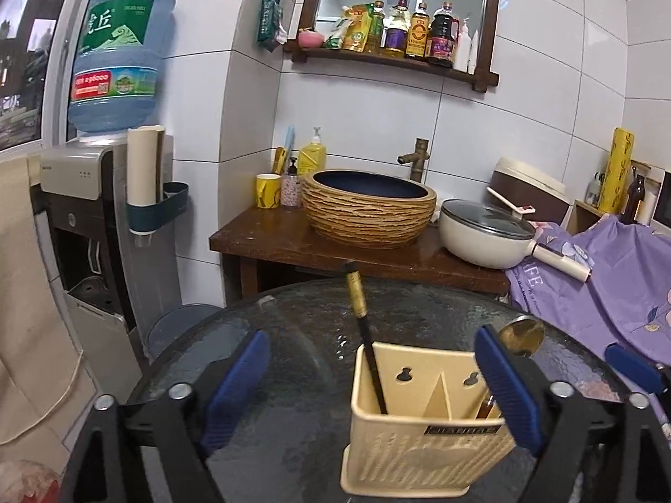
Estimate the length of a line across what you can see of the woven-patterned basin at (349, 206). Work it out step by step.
Real size ≈ 34.1 cm
Edge pixels: (302, 198), (429, 220)
Apparent size = √((429 − 302)² + (220 − 198)²) = 129 px
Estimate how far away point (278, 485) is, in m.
0.217
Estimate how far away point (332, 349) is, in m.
0.429
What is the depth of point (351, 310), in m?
0.532
